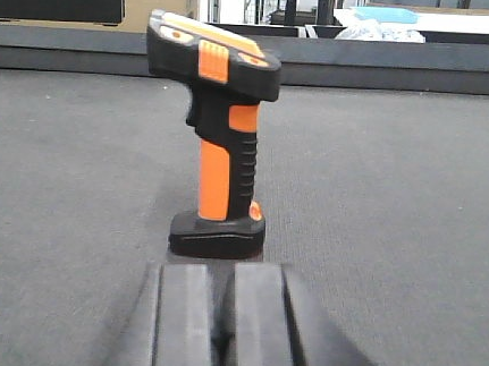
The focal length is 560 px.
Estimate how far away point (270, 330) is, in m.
0.091
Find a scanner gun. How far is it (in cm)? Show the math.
Location: (220, 136)
Endpoints: (213, 26), (213, 257)
Size in pixels = 257 - 26 = 231 px
Physical size: about 18.2 cm
Depth = focal length * physical size / size in pixels = 560 * 18.2 / 231 = 44.1 cm
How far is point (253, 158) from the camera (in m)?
0.441
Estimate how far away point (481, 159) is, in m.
0.679
